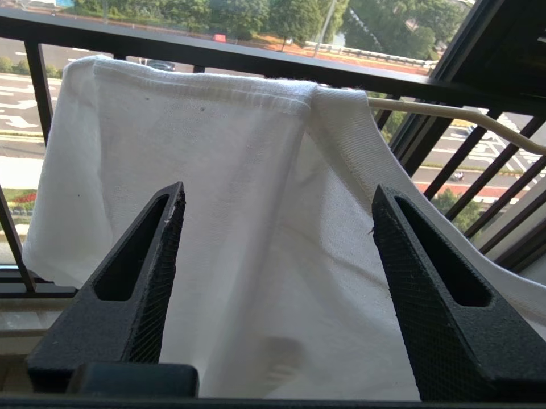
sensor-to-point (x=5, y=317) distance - 85.3 centimetres
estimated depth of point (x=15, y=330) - 84.4 centimetres
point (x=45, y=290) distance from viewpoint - 86.5 centimetres
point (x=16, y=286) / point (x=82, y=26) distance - 71.7 centimetres
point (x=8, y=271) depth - 87.2 centimetres
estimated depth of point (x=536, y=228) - 114.0 centimetres
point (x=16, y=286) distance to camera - 87.2 centimetres
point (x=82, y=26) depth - 45.9 centimetres
